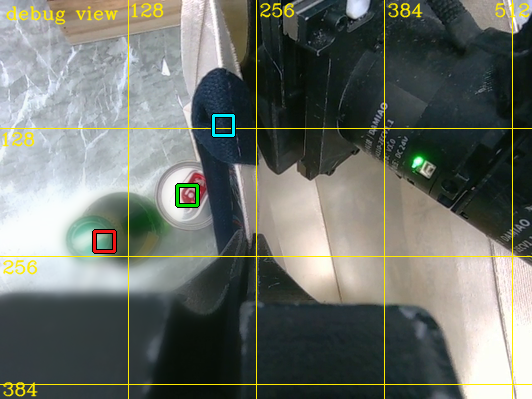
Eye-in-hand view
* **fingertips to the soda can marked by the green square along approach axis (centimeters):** 7
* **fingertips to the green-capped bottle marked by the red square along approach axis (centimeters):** 1
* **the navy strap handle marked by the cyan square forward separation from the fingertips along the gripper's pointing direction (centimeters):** 2
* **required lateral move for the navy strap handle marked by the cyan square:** left
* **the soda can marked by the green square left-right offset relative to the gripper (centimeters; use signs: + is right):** -5
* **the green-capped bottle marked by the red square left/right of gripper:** left
